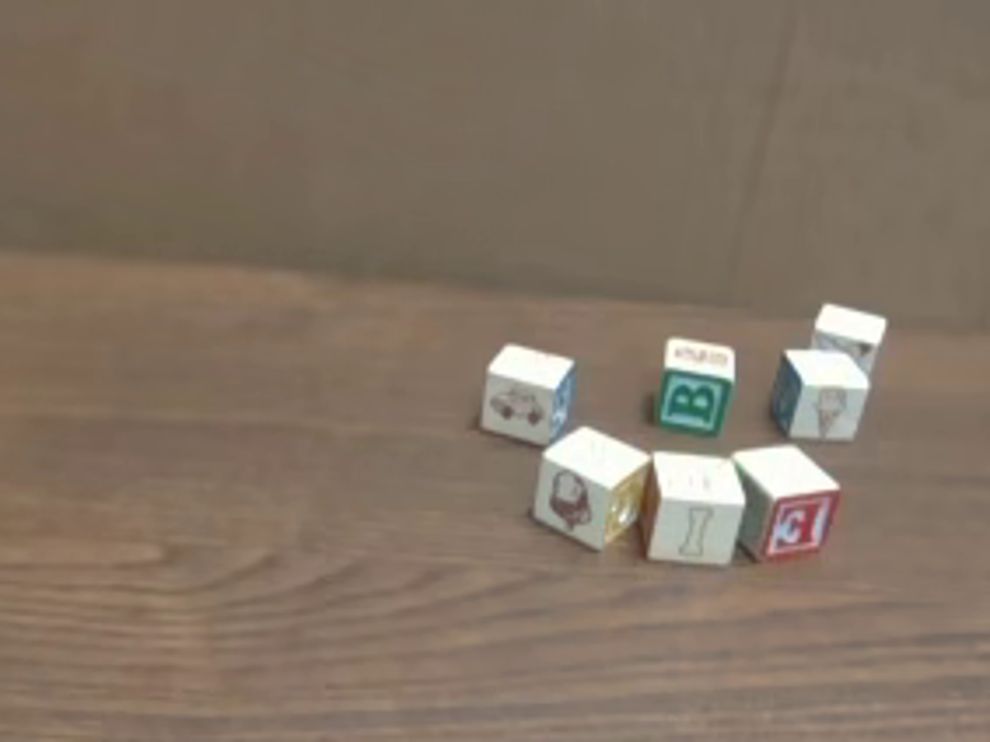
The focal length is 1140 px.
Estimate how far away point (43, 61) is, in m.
0.58
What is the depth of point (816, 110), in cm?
57.2
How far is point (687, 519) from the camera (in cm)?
40.0
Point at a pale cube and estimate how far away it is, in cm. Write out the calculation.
Location: (589, 498)
Edge pixels: (543, 467), (639, 509)
Size in the image = √((639 − 543)² + (509 − 467)²) = 105 px
True size ≈ 3.8 cm
Distance = focal length × true size / size in the image = 1140 × 3.8 / 105 = 41.3 cm
